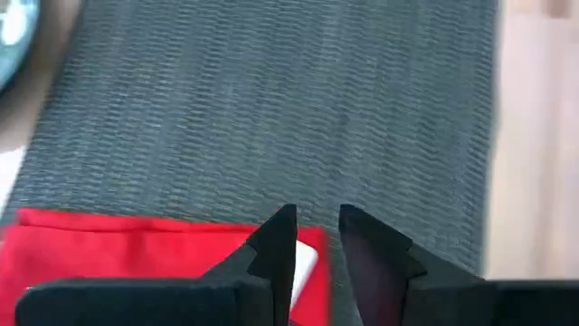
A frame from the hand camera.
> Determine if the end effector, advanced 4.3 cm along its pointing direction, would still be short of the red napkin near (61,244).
yep
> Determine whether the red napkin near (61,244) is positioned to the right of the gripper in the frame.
nope
